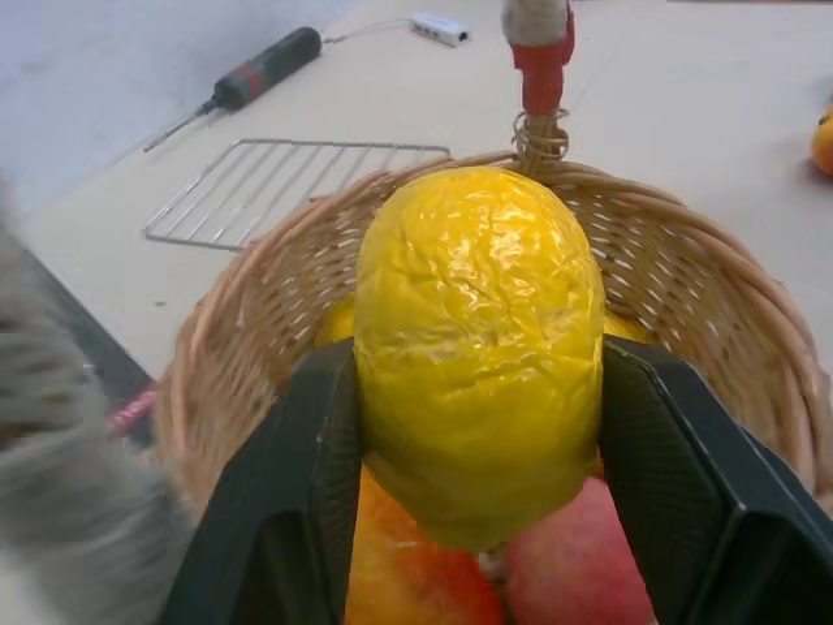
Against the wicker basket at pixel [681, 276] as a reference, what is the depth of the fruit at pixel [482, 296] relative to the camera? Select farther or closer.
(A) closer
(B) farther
(A) closer

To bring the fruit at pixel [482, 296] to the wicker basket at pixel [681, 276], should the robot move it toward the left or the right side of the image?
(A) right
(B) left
(A) right

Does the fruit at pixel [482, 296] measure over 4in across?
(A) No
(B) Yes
(A) No

